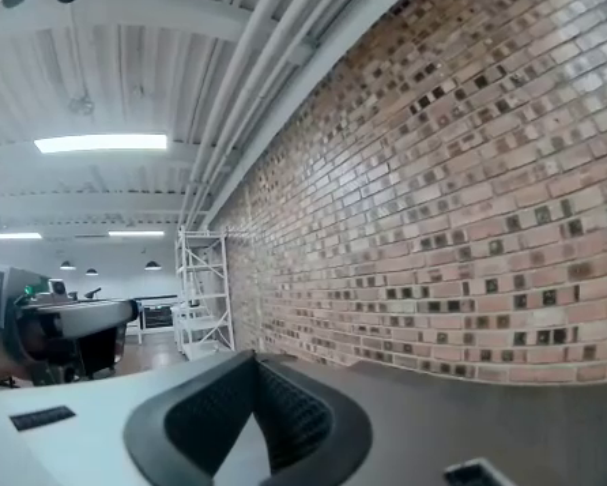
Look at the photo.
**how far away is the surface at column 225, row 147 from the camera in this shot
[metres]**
I'd say 2.02 m.

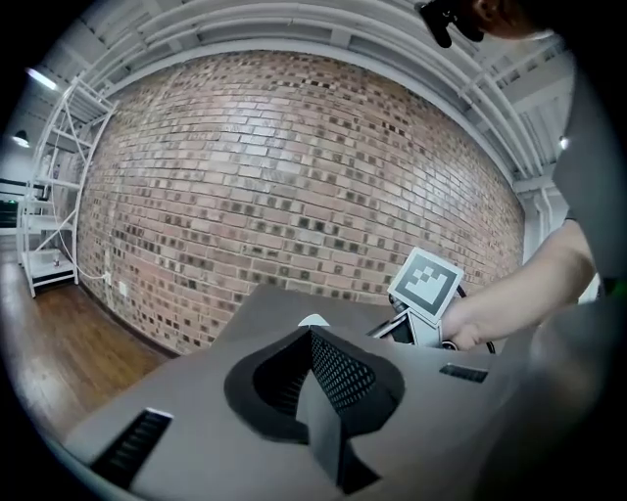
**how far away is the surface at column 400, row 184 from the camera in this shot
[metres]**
I'd say 0.73 m.

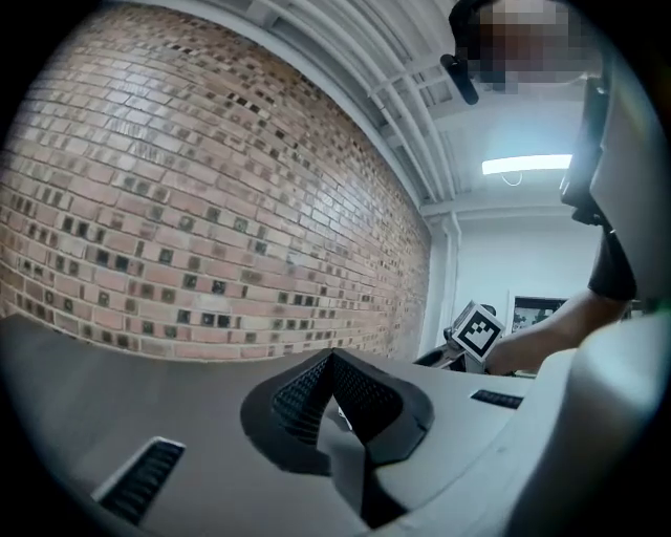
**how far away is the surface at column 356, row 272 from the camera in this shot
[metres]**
I'd say 1.03 m.

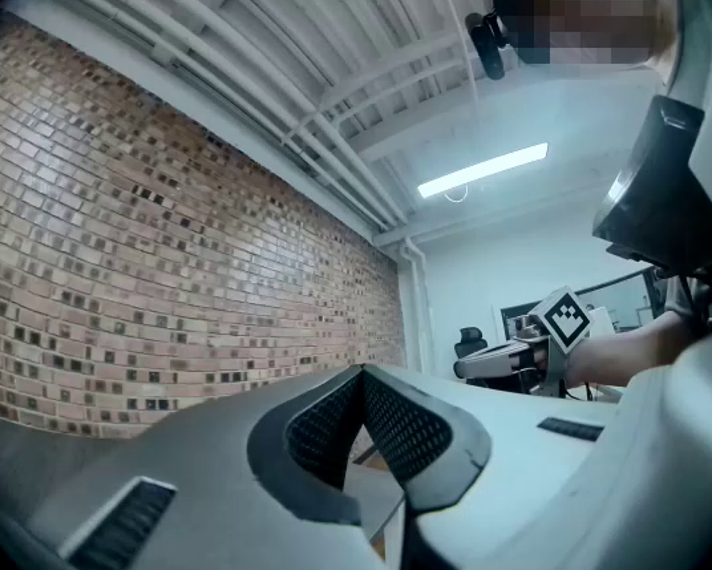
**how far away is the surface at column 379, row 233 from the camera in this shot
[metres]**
I'd say 2.87 m.

